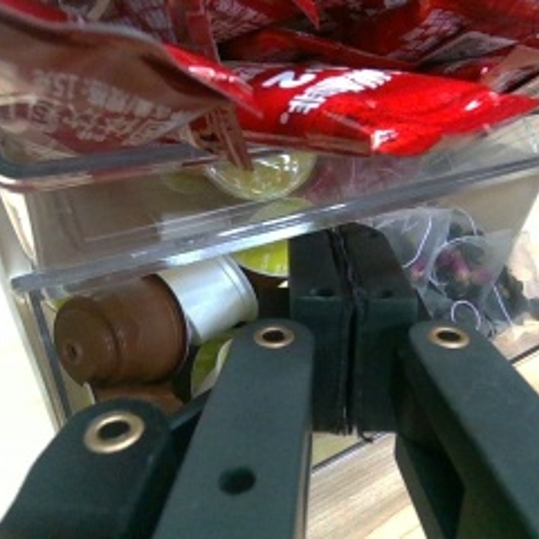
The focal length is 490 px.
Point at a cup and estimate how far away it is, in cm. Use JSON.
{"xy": [209, 286], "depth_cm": 19.6}
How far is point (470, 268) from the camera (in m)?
0.271
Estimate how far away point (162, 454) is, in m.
0.057
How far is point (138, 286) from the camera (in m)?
0.189
